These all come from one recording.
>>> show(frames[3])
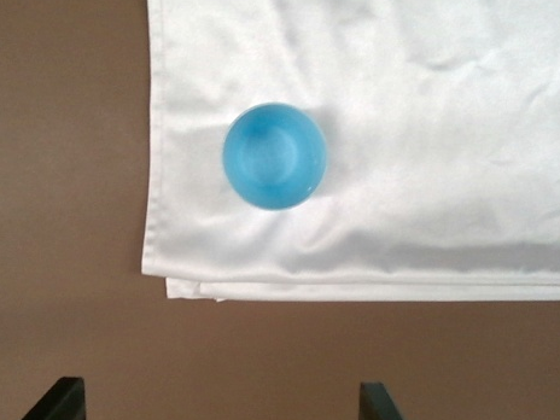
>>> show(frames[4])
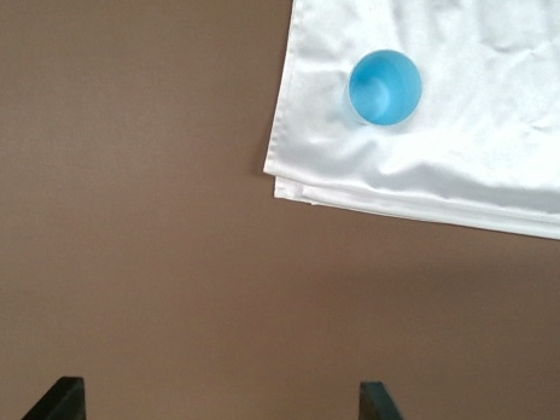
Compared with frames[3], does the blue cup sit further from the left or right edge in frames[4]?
Left.
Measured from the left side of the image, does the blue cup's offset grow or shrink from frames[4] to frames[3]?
Shrink.
